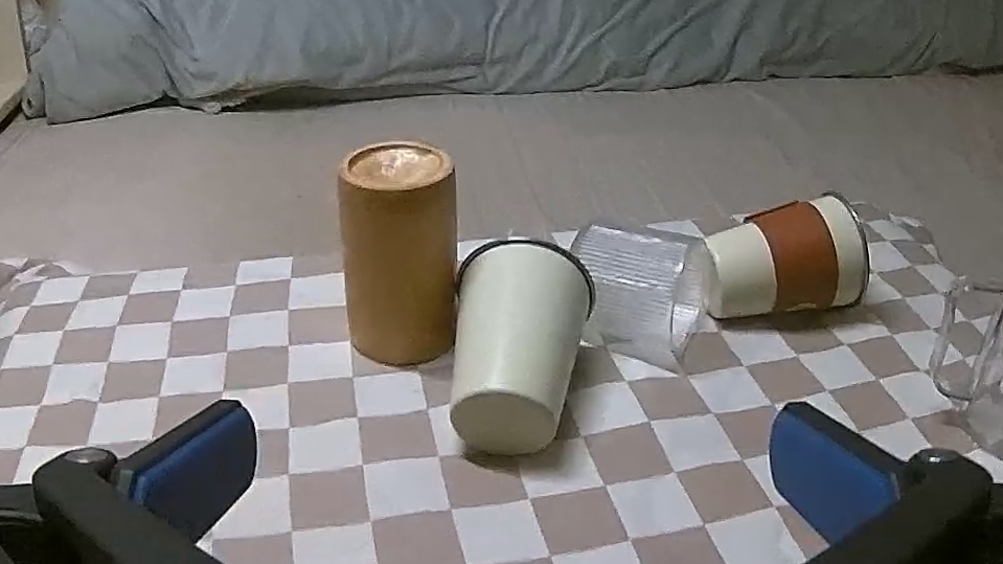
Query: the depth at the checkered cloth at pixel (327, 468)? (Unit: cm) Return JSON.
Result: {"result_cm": 38.7}
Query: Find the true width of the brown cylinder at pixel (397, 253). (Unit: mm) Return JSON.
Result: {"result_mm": 66}
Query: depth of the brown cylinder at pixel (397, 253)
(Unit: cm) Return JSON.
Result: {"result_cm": 43.4}
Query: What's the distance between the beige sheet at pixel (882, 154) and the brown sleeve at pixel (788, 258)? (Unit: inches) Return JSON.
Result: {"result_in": 23.2}
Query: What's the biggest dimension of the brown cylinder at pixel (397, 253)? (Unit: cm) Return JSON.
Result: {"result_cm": 13.4}
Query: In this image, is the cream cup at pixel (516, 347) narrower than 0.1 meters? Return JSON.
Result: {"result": true}
